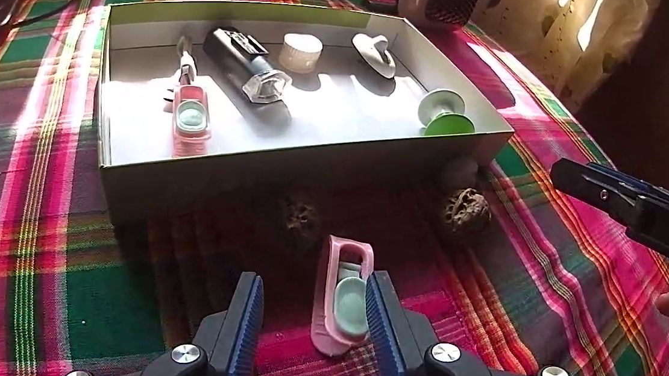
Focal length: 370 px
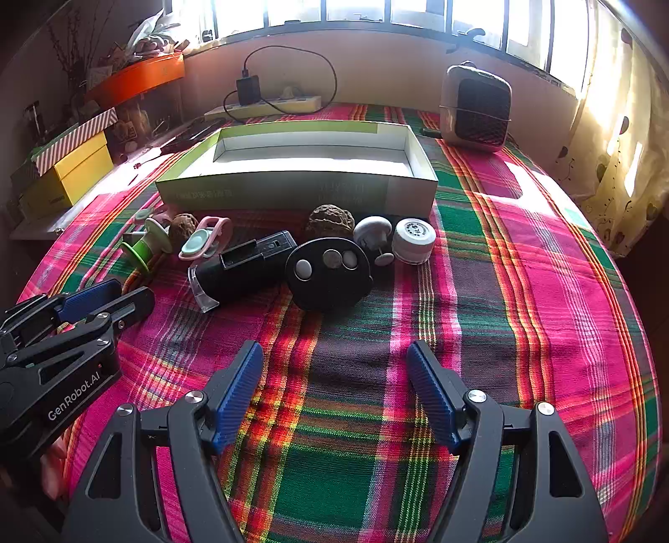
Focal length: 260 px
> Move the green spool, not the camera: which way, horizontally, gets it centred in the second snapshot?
right
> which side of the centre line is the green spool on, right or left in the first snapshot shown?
right
